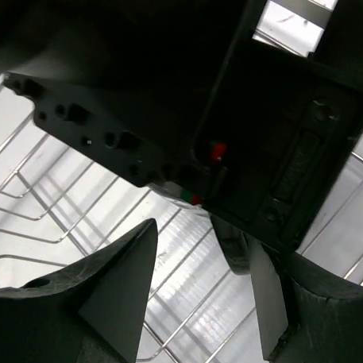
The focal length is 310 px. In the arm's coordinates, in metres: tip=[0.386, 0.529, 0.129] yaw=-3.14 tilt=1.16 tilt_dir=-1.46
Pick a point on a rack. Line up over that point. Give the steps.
Rack: pixel (48, 198)
Where the gripper would land: (200, 227)
Offset right in the picture ≈ -0.185 m
Offset up in the picture ≈ 0.047 m
Picture right, in the arm's axes = (cos(yaw), sin(yaw)) = (cos(-3.14), sin(-3.14)) = (-1.000, -0.002)
Picture up, in the arm's axes = (-sin(yaw), cos(yaw)) = (0.002, -1.000)
Move = offset right × picture right + offset up × picture up = -0.185 × (-1.000, -0.002) + 0.047 × (0.002, -1.000) = (0.185, -0.047) m
Goal = tip + move = (0.386, 0.529) + (0.185, -0.047) = (0.571, 0.482) m
Length of the move = √(0.185² + (-0.047)²) = 0.191 m
Lined up before moving (within 0.02 m)? 0.191 ≥ 0.02, so no
